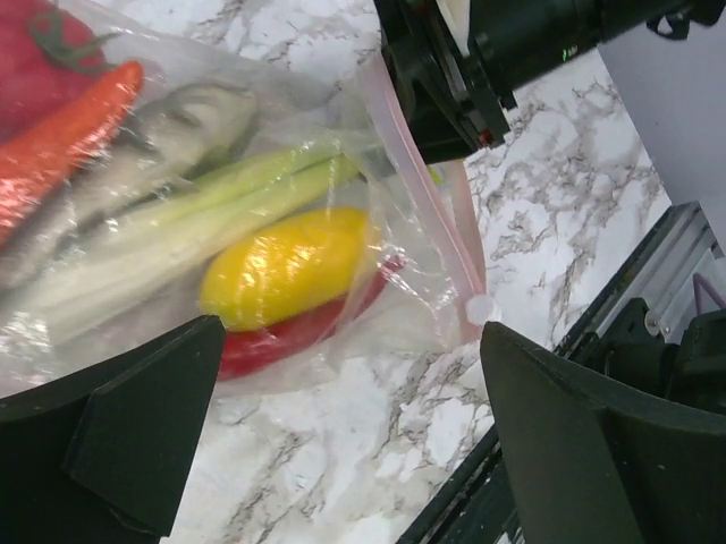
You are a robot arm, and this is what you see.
Q: narrower than 9 cm, the food near (x=301, y=261)?
A: No
B: Yes
A: B
Q: Measure longest side of the food near (x=301, y=261).
A: 23.0 cm
B: 10.2 cm
C: 15.3 cm
A: B
Q: camera to the food near (x=301, y=261) distance pls
A: 23.1 cm
B: 14.4 cm
C: 5.6 cm
D: 9.0 cm
A: A
